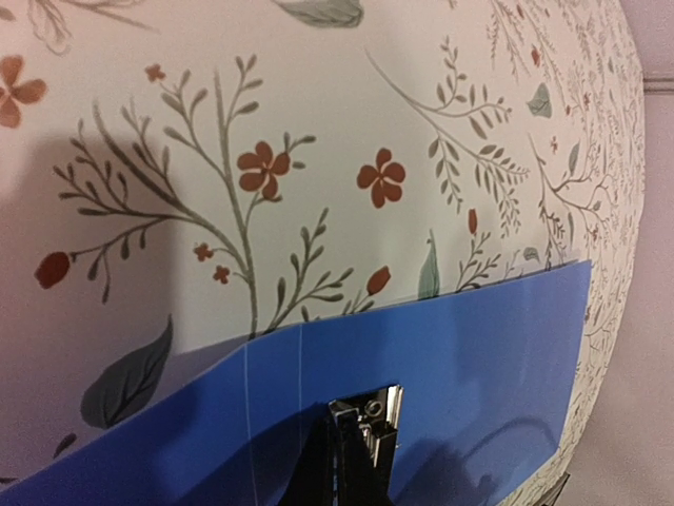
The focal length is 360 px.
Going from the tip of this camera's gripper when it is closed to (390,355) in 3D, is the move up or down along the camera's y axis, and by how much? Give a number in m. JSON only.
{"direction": "up", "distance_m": 0.018}

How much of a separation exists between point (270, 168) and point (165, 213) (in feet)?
0.084

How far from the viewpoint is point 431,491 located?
0.142 m

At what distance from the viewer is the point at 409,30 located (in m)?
0.097

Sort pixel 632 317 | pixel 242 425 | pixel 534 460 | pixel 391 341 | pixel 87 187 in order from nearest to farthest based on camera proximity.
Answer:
pixel 87 187 < pixel 242 425 < pixel 391 341 < pixel 534 460 < pixel 632 317

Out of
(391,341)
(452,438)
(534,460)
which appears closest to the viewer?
(391,341)

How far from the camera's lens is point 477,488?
17.5cm

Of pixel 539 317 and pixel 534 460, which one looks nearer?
pixel 539 317

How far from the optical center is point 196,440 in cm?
7.7

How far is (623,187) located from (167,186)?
0.434 m

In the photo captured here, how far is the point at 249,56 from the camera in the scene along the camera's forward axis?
0.072 m

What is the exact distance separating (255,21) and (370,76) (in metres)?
0.035

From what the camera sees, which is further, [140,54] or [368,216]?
[368,216]

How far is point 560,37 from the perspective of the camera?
0.557 ft

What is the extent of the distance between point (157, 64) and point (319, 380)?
0.088 meters

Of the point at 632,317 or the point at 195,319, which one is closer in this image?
the point at 195,319

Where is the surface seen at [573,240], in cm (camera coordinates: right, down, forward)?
(16.0, -0.5, 20.4)

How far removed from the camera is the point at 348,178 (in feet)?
0.302

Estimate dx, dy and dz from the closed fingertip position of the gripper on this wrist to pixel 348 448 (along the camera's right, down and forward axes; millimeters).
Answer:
(3, -6, -18)

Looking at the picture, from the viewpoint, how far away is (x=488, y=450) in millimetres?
169

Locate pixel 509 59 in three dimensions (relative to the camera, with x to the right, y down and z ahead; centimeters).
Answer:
(7.8, -8.4, 13.2)

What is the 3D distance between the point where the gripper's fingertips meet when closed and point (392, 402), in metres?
0.027

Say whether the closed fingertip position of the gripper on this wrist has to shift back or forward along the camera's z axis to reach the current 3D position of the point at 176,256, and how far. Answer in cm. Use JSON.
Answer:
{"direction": "back", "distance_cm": 2.3}

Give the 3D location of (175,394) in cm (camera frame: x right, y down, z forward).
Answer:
(-3.7, 3.4, 7.3)

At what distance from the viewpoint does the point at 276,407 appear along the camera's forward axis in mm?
89

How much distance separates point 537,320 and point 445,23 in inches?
6.11

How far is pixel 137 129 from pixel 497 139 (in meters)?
0.128
